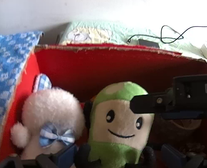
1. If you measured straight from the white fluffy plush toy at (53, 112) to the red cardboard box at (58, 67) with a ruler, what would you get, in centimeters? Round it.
About 10 centimeters.
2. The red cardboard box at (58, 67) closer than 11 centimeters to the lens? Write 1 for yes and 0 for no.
0
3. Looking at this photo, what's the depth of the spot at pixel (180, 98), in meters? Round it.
0.09 meters from the camera.
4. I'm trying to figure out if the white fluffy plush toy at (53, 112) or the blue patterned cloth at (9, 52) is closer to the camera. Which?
That would be the white fluffy plush toy.
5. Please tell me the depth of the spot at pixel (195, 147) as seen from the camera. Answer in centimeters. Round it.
Around 20 centimeters.
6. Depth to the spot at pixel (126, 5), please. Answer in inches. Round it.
Depth: 22 inches.
